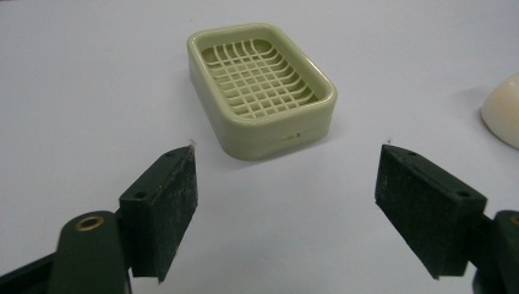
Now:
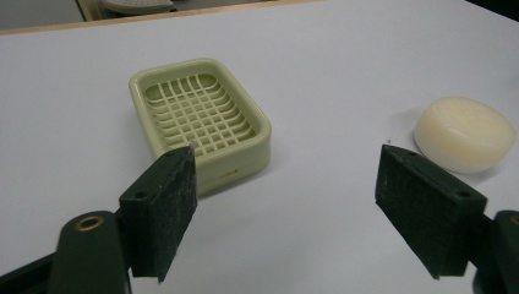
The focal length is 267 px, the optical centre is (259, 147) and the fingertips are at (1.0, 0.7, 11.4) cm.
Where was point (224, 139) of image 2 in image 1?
[284, 102]
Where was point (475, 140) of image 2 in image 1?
out of view
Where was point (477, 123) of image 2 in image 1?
out of view
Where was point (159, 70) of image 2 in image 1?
[215, 32]
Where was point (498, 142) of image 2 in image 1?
out of view
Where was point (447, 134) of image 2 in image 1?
out of view
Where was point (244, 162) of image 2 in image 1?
[306, 126]
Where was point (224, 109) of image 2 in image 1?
[282, 75]
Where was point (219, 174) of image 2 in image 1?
[281, 137]
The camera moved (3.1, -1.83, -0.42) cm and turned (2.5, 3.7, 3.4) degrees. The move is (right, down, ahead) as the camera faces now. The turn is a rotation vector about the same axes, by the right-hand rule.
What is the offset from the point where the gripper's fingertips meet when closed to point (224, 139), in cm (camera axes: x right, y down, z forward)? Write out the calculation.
Match in image 1: (284, 102)
Lens distortion: small
With the camera's turn undone = (284, 102) rotated by (-2.5, -3.7, -3.4) degrees = (264, 113)
Disparity in x = 264 - 224 = 40 px
Pixels from centre = 264 - 259 = 5 px
Depth = (focal length * move right - pixels from centre * move ahead) / disparity = (267 * 3.1 - 5 * (-0.42)) / 40 = (827.7 - (-2.1)) / 40 = 829.8 / 40 = 20.7 cm
Right of the camera = (x - centre x) * depth / focal length = (224 - 259) * 20.7 / 267 = -2.7 cm
Down from the camera = (y - centre y) * depth / focal length = (139 - 147) * 20.7 / 267 = -0.6 cm
Offset = (right, down, depth) - fingertips = (-2.7, -0.6, 20.7) - (1.0, 0.7, 11.4) = (-3.7, -1.3, 9.3) cm
Between the fingers? no
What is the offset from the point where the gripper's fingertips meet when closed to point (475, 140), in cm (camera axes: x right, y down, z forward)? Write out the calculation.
Match in image 1: out of view, so can't triangulate
Depth ≈ 19.9 cm
Right of the camera ≈ 16.3 cm
Down from the camera ≈ -0.5 cm
Offset = (right, down, depth) - fingertips = (16.3, -0.5, 19.9) - (1.0, 0.7, 11.4) = (15.3, -1.2, 8.5) cm
Between the fingers? no
